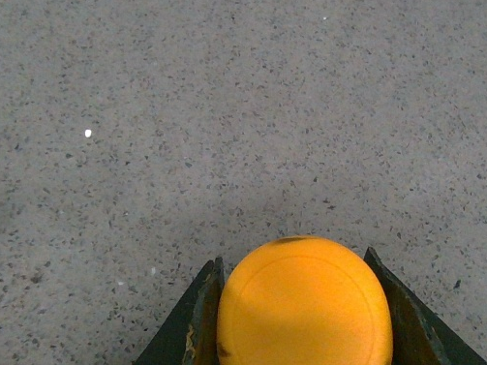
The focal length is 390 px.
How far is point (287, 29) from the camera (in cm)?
25.9
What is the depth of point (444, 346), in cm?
6.9
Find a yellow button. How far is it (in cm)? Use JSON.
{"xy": [304, 322], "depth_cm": 7.7}
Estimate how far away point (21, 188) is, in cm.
18.9
